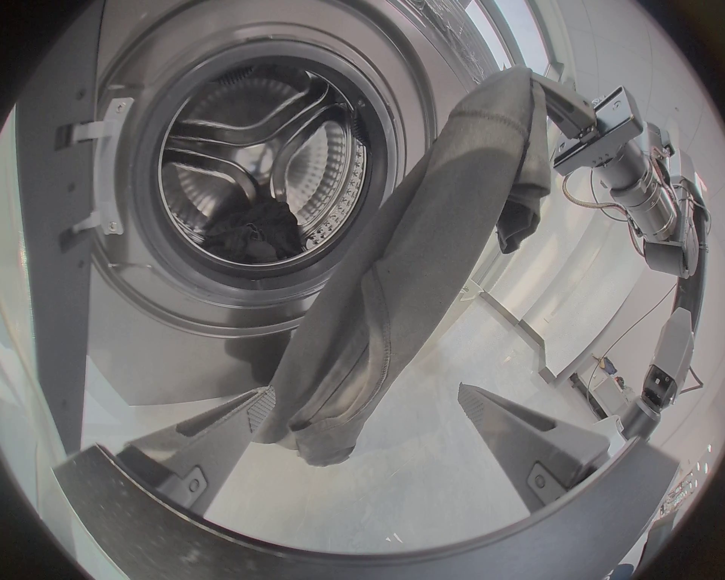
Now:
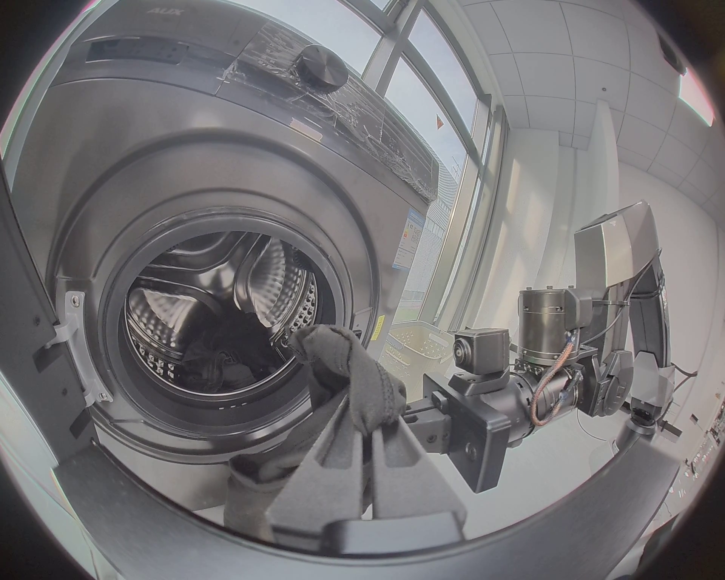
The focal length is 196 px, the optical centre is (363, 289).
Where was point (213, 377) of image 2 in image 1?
[237, 248]
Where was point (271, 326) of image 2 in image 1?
[300, 225]
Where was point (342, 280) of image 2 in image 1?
[400, 152]
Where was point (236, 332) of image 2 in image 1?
[266, 216]
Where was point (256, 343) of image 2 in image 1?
[284, 231]
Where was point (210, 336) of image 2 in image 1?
[238, 218]
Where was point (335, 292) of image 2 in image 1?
[391, 161]
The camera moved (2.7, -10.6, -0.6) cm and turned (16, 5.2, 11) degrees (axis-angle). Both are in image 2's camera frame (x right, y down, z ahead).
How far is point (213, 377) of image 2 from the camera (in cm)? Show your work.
In image 1: (237, 248)
Lens distortion: too large to triangulate
Estimated depth: about 28.8 cm
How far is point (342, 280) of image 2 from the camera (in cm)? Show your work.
In image 1: (400, 152)
Lens distortion: too large to triangulate
Estimated depth: about 28.1 cm
